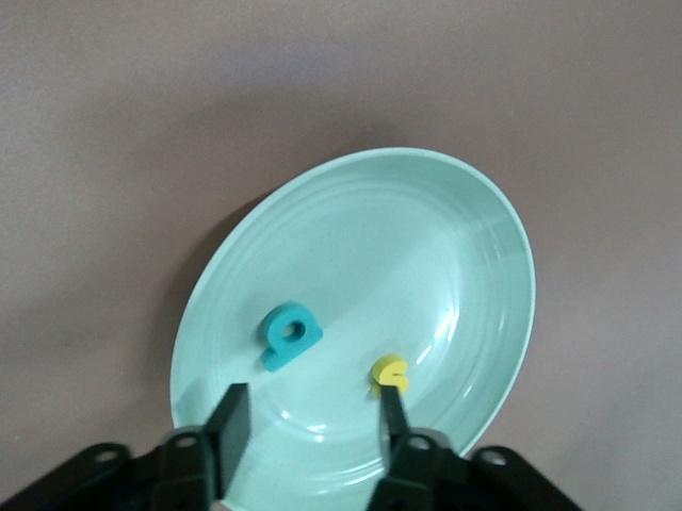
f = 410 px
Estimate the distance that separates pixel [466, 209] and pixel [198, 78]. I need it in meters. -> ~0.141 meters
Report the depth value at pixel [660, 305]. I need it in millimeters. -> ~357 millimeters
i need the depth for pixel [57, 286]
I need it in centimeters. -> ~15.8 centimeters
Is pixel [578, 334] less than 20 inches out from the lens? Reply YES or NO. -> YES
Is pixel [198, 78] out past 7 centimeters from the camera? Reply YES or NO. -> YES
